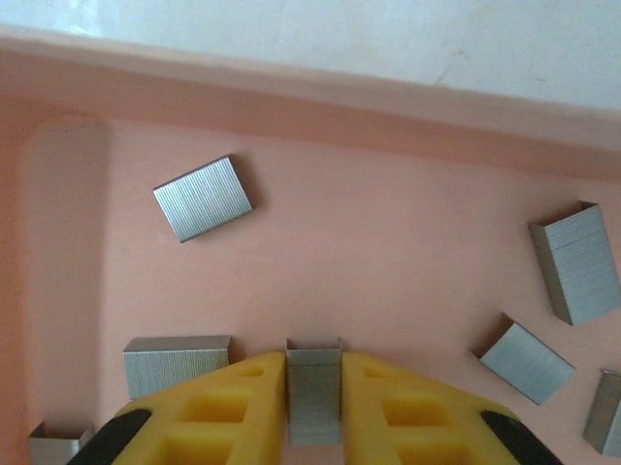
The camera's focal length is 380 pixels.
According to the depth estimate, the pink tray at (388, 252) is 8.7 cm from the camera.
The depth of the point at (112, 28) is 7.5 cm.
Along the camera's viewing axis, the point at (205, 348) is 8.6 cm out.
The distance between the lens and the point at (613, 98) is 8.0 cm.
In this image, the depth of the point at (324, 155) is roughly 8.1 cm.
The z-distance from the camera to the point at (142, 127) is 7.9 cm.
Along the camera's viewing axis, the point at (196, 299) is 8.8 cm out.
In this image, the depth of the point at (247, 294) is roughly 8.8 cm.
